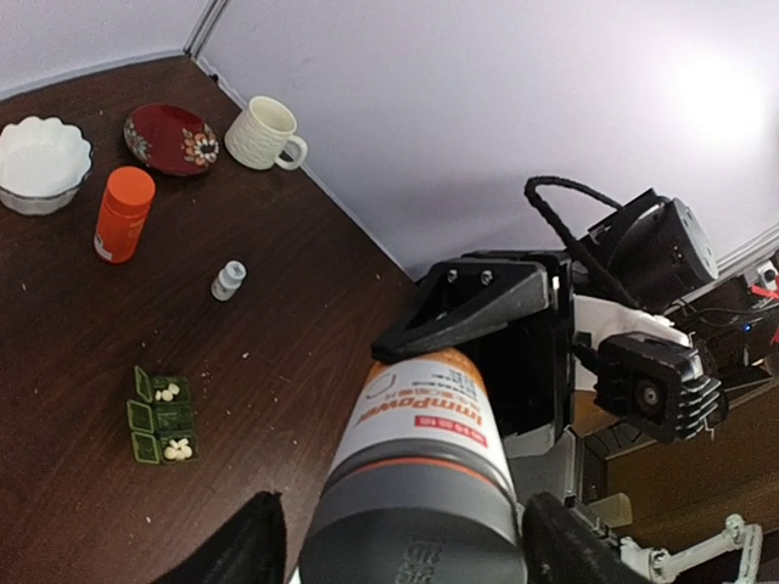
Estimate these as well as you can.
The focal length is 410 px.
**Give the fingertip-relative position of the cap near column 130, row 189, gripper frame. Report lengths in centimeters.**
left: 26.8, up: 5.3, forward: 28.3

**Would you need to slide right to line up with the white bottle near column 231, row 276? (yes/no)**
no

